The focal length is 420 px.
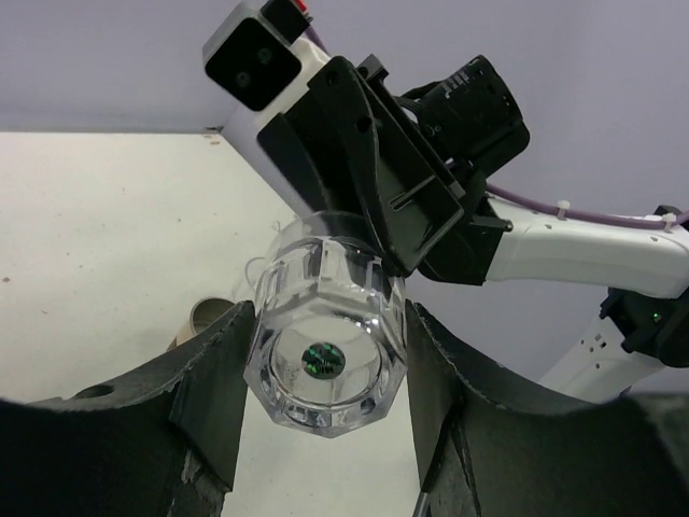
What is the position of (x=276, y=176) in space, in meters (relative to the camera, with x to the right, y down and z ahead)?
(-0.167, -0.191, 0.934)

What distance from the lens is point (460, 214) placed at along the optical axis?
20.6 cm

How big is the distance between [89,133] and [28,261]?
0.33 m

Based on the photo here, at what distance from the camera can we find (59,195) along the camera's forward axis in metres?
0.51

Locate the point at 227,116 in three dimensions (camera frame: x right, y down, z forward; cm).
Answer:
(-27.5, -32.2, 93.0)

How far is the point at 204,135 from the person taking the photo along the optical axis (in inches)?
33.27

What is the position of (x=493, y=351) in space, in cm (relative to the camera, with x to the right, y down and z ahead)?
(28.7, 18.1, 84.6)

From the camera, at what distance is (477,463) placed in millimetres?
70

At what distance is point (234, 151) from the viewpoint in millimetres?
882

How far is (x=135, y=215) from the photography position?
0.57m

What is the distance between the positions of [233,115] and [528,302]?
2.427 ft

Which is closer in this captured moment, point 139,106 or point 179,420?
point 179,420

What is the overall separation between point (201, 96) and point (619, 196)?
77.6 centimetres

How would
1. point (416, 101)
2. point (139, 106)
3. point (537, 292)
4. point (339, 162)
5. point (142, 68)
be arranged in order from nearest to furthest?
point (339, 162)
point (416, 101)
point (142, 68)
point (139, 106)
point (537, 292)

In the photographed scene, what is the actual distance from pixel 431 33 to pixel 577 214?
53.5 cm

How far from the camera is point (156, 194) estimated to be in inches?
24.60

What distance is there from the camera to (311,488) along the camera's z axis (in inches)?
18.16

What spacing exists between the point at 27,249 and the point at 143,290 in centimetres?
12.0

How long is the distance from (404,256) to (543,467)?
11.3 cm

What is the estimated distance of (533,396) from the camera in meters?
0.07

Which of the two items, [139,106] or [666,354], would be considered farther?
[139,106]

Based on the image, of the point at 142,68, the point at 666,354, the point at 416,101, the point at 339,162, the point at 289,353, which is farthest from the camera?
the point at 142,68

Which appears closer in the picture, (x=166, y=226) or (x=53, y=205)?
(x=53, y=205)
